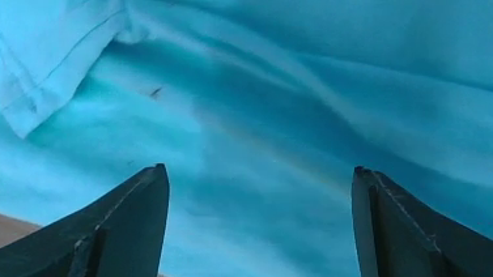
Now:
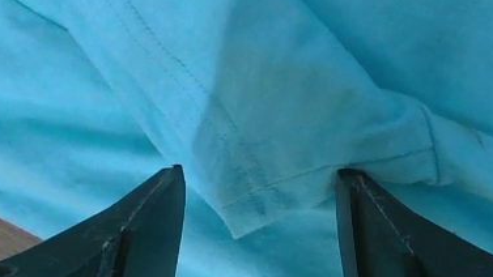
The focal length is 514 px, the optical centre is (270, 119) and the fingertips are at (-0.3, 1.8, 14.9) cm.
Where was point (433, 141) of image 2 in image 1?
[122, 7]
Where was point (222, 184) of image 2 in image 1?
[1, 90]
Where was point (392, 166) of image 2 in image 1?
[94, 35]
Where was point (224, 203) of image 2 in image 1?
[3, 105]
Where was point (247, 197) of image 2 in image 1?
[21, 98]
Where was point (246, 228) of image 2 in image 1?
[27, 123]
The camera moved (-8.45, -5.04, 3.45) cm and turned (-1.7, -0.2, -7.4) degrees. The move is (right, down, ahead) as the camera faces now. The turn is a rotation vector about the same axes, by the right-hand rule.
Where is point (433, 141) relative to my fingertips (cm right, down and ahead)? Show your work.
In image 1: (122, 7)
Lens distortion: small
With the camera's turn undone = (122, 7) rotated by (1.7, 0.2, 7.4) degrees = (140, -27)
Shift in x = 140 - 433 = -293 px
Pixels from centre = 140 - 270 = -130 px
Depth = (focal length × move right - pixels from centre × move ahead) / shift = (514 × (-8.45) - (-130) × 3.45) / (-293) = (-4343.3 - (-448.5)) / (-293) = -3894.8 / (-293) = 13.3 cm
Right of the camera = (x - centre x) × depth / focal length = (433 - 270) × 13.3 / 514 = 4.2 cm
Down from the camera = (y - centre y) × depth / focal length = (141 - 119) × 13.3 / 514 = 0.6 cm
Offset = (right, down, depth) - fingertips = (4.2, 0.6, 13.3) - (-0.3, 1.8, 14.9) = (4.5, -1.2, -1.6) cm
If I closed now, would that point be between the fingertips? no
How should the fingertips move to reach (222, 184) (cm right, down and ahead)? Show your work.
In image 1: (1, 90)
Lens distortion: small
With the camera's turn undone = (1, 90) rotated by (1.7, 0.2, 7.4) degrees = (9, 40)
Shift in x = 9 - 222 = -213 px
Pixels from centre = 9 - 270 = -261 px
Depth = (focal length × move right - pixels from centre × move ahead) / shift = (514 × (-8.45) - (-261) × 3.45) / (-213) = (-4343.3 - (-900.45)) / (-213) = -3442.85 / (-213) = 16.2 cm
Right of the camera = (x - centre x) × depth / focal length = (222 - 270) × 16.2 / 514 = -1.5 cm
Down from the camera = (y - centre y) × depth / focal length = (184 - 119) × 16.2 / 514 = 2.0 cm
Offset = (right, down, depth) - fingertips = (-1.5, 2.0, 16.2) - (-0.3, 1.8, 14.9) = (-1.2, 0.2, 1.3) cm
If I closed now, would that point be between the fingertips? maybe
